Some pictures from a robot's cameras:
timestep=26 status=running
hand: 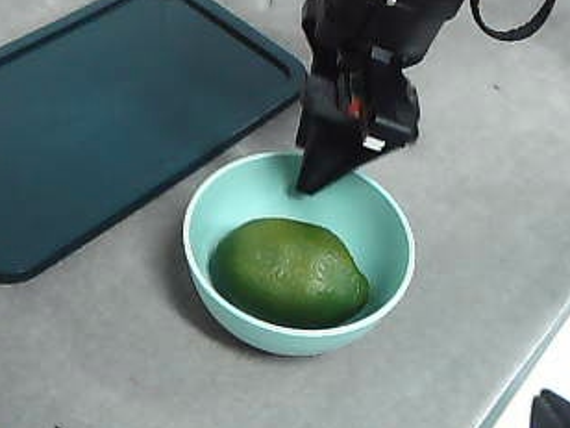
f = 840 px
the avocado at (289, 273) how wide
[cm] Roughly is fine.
The real width of the avocado at (289, 273) is roughly 6 cm.

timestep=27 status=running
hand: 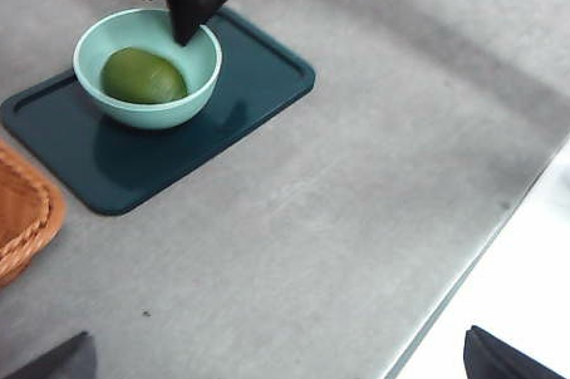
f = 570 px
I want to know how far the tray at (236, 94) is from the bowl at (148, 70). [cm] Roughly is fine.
A string stretched from the tray at (236, 94) to the bowl at (148, 70) would measure 10 cm.

